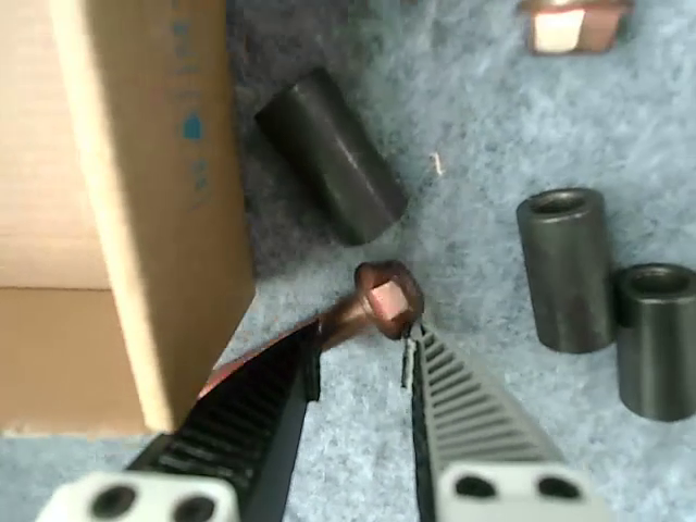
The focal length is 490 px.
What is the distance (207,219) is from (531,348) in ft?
0.292

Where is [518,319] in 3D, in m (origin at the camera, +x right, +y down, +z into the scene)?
(0.044, 0.015, 0.127)

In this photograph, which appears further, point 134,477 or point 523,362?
point 523,362

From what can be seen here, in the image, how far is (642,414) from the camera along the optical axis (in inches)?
4.65

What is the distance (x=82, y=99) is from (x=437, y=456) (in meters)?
0.075

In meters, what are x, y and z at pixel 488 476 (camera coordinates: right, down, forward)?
(0.022, 0.033, 0.076)

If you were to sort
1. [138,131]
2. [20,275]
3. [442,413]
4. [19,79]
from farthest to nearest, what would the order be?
[20,275] > [19,79] > [442,413] > [138,131]

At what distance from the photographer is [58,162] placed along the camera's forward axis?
120 millimetres

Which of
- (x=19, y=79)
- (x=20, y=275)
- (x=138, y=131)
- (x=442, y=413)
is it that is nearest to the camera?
(x=138, y=131)

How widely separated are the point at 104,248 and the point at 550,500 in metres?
0.074

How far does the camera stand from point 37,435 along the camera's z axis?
3.46 inches

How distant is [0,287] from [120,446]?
63 mm

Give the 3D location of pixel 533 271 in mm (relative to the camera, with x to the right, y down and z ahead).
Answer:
(41, 2, 108)

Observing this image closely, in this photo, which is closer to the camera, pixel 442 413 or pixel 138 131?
pixel 138 131

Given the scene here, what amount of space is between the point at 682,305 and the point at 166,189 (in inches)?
4.12

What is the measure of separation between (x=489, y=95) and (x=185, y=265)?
0.072 metres

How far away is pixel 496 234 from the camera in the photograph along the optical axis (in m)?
0.118

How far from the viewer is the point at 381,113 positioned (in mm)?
110

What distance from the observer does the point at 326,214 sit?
0.352 feet

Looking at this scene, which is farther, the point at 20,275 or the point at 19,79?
the point at 20,275

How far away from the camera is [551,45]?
0.289ft

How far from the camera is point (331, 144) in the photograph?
0.331 feet

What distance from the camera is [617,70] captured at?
0.101 metres
